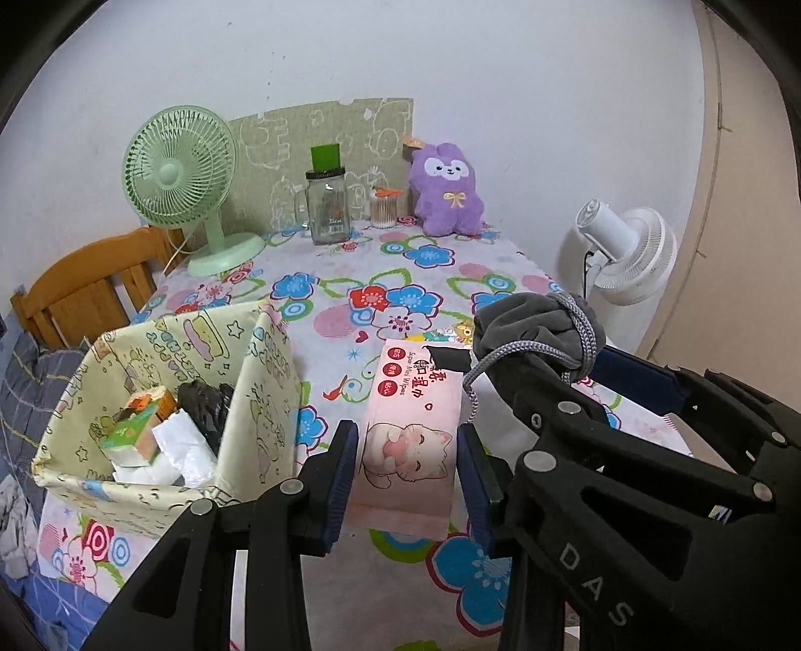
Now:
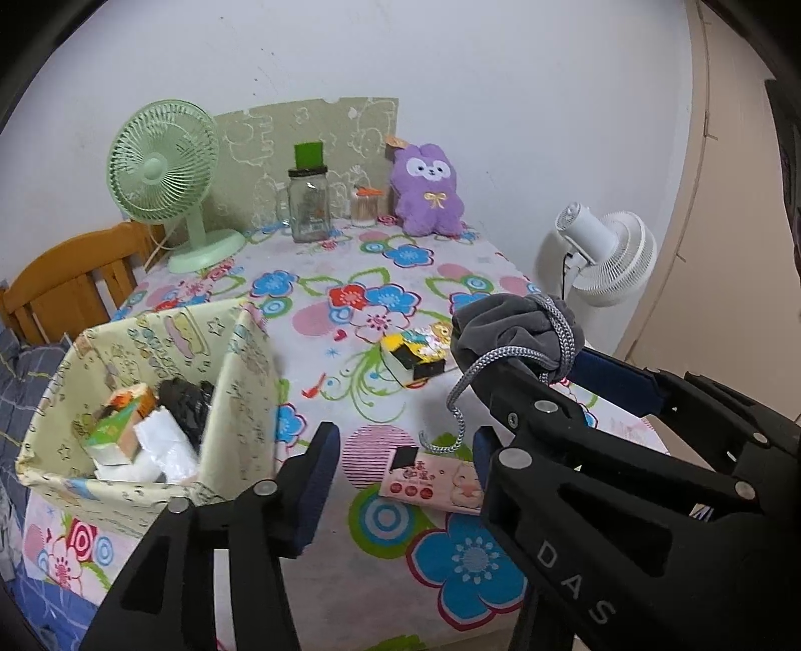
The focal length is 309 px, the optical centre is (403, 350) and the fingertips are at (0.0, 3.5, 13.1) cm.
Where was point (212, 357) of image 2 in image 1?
[231, 360]
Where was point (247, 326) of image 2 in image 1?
[266, 329]
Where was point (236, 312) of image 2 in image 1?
[255, 315]
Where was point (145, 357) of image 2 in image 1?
[164, 360]
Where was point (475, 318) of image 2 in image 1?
[497, 318]
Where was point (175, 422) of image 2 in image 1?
[194, 425]
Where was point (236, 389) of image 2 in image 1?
[255, 392]
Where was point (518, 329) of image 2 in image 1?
[540, 329]
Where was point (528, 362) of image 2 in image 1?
[550, 362]
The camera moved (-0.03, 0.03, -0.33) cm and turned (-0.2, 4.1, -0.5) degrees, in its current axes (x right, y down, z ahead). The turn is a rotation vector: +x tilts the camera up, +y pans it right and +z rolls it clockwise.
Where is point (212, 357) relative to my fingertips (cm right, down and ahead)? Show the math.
Match in image 1: (231, 360)
Lens distortion: too large to triangulate
Estimated depth ≈ 21.9 cm
Right of the camera ≈ -15.7 cm
Down from the camera ≈ 0.6 cm
From the fingertips = (right, down, depth) − fingertips = (-15.7, 0.6, 21.9) − (0.0, 3.5, 13.1) = (-15.7, -2.9, 8.8) cm
Would closing now pinch that exact spot? no
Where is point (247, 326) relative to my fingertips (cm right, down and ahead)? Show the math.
Match in image 1: (266, 329)
Lens distortion: small
Without the rotation = (266, 329) rotated by (0.2, -4.1, 0.5) degrees = (239, 326)
Parallax in x = 239 − 247 = -8 px, too small to triangulate
Estimated depth ≈ 18.9 cm
Right of the camera ≈ -10.5 cm
Down from the camera ≈ -1.6 cm
From the fingertips = (right, down, depth) − fingertips = (-10.5, -1.6, 18.9) − (0.0, 3.5, 13.1) = (-10.5, -5.1, 5.8) cm
Would closing now pinch that exact spot? no
